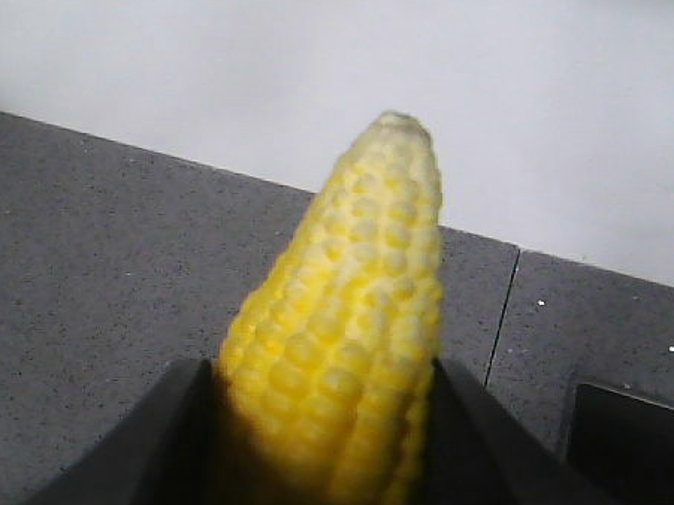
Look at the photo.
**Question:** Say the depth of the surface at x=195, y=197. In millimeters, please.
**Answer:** 642 millimeters

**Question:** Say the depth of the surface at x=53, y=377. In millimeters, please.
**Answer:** 539 millimeters

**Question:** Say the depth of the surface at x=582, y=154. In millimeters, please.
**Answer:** 506 millimeters

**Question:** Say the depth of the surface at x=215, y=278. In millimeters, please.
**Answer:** 591 millimeters

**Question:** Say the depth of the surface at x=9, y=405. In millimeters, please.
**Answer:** 526 millimeters

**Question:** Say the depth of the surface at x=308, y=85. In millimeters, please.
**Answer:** 542 millimeters

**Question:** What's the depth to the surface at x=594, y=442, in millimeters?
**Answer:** 503 millimeters

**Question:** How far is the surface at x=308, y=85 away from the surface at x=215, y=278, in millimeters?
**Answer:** 171 millimeters

